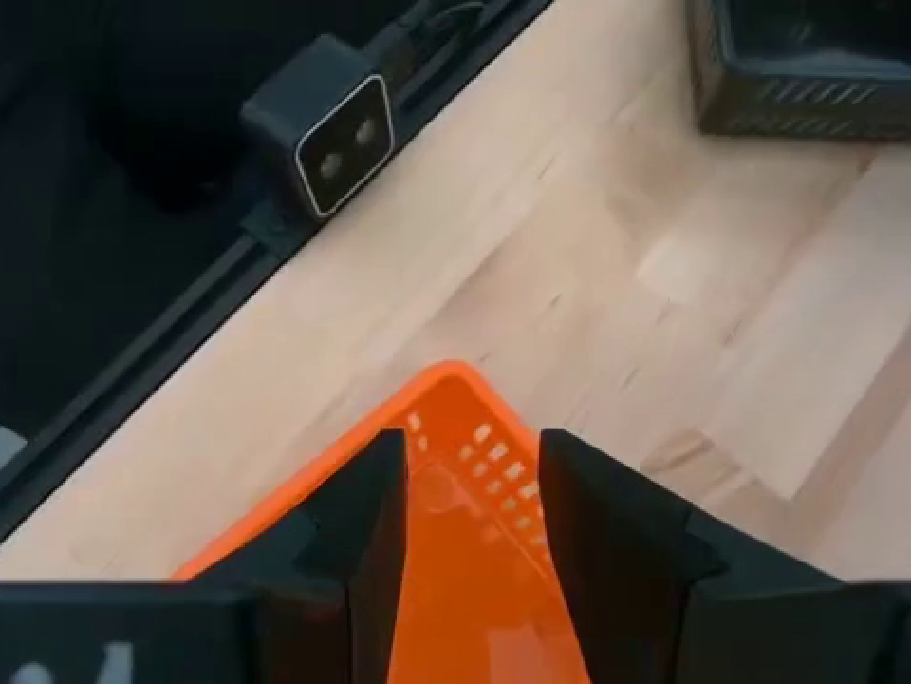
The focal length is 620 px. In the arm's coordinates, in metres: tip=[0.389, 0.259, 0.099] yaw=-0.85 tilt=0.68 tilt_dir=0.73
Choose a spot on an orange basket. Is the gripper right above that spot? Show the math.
Orange basket: pixel (484, 629)
Where the gripper would land: (454, 499)
Error right in the image ≈ 0.009 m
Error up in the image ≈ -0.041 m
Image right, in the arm's axes = (cos(yaw), sin(yaw)) = (cos(-0.85), sin(-0.85)) = (0.660, -0.751)
Image up, in the arm's axes = (-sin(yaw), cos(yaw)) = (0.751, 0.660)
Move = error right × image right + error up × image up = 0.009 × (0.660, -0.751) + (-0.041) × (0.751, 0.660) = (-0.025, -0.034) m
Target = tip + move = (0.389, 0.259) + (-0.025, -0.034) = (0.364, 0.225) m
Length of the move = √((-0.025)² + (-0.034)²) = 0.042 m
Lined up (within 0.02 m)? 0.042 ≥ 0.02, so no
